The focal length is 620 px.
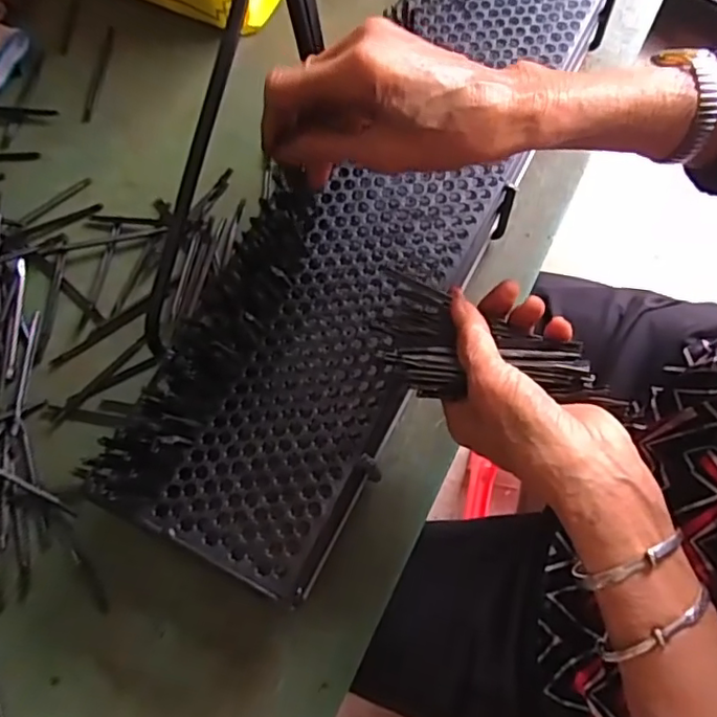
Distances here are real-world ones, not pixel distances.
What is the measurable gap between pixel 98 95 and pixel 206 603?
45.2 centimetres

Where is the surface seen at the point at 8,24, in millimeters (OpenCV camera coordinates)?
(-330, -318, 603)

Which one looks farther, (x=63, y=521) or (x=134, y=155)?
(x=134, y=155)

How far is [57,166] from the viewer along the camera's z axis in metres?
0.565

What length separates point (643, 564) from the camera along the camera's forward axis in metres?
0.273

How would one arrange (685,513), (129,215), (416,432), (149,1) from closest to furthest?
(685,513) → (416,432) → (129,215) → (149,1)

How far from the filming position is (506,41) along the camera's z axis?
17.69 inches

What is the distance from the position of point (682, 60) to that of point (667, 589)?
0.275 metres

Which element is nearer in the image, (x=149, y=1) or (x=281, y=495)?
(x=281, y=495)

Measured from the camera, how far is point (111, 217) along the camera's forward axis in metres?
0.538

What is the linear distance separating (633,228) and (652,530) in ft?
3.265

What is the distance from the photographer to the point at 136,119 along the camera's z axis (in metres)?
0.575

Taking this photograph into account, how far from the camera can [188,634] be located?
17.38 inches

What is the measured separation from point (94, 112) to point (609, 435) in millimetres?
527

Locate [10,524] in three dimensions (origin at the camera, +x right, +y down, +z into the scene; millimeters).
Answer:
(-244, 116, 471)

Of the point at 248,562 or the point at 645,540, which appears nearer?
the point at 645,540

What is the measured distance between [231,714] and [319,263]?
11.73 inches

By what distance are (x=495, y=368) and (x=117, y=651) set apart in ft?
1.058

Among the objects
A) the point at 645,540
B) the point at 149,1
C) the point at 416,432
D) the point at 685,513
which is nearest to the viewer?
the point at 645,540

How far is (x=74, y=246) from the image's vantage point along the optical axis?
1.737ft

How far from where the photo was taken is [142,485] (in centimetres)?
38.1

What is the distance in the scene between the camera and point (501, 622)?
47.1 cm

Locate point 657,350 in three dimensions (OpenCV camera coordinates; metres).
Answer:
(0.244, -0.007, 0.482)
